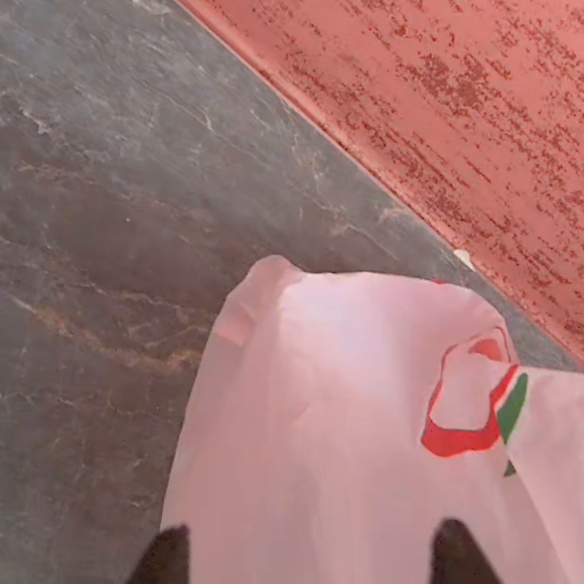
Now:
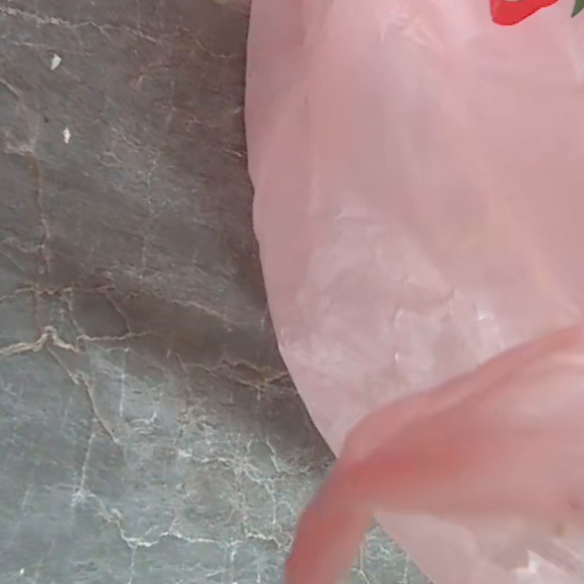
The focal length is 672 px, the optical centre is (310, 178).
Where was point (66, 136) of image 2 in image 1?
out of view
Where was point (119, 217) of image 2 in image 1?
[26, 575]
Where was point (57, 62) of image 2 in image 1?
out of view
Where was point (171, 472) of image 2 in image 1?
out of view
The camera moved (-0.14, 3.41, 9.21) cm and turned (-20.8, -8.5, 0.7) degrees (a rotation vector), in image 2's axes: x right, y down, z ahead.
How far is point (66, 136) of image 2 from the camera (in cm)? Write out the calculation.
Match in image 1: out of view, so can't triangulate
Estimated depth ≈ 26.7 cm
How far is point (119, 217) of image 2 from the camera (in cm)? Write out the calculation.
Match in image 1: (26, 575)
Lens distortion: small, but non-square pixels can throw off triangulation
Estimated depth ≈ 27.0 cm
